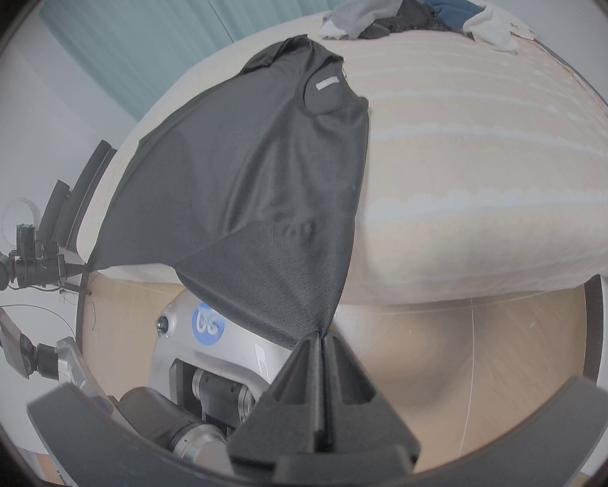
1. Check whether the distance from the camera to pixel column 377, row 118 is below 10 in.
yes
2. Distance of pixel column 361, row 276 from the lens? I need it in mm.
around 151 mm
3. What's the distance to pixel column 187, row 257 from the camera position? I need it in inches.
around 7.0 in
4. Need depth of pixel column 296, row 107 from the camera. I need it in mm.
around 190 mm
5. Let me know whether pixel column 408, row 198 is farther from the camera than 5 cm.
yes
